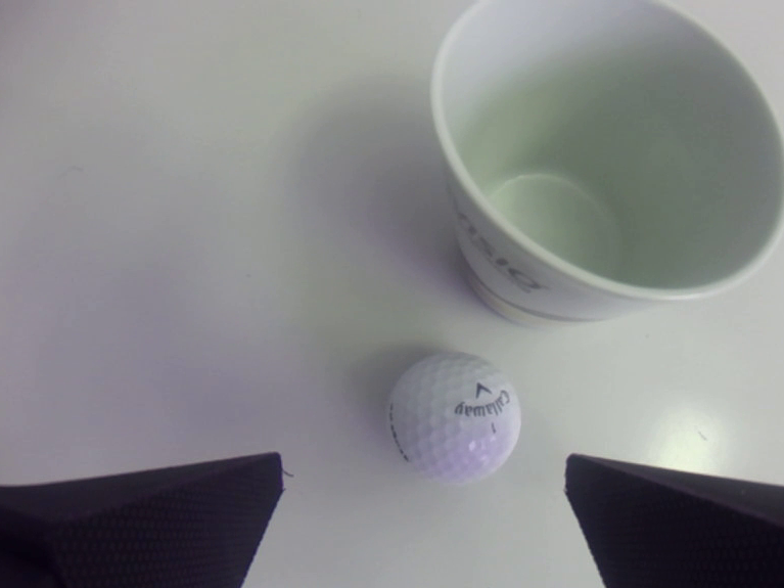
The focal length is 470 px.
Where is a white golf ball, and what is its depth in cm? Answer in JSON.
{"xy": [456, 416], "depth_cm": 13.1}
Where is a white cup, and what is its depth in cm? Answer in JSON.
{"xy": [610, 153], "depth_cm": 14.2}
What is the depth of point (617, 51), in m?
0.098
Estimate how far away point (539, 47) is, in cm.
10.0
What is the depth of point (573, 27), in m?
0.093
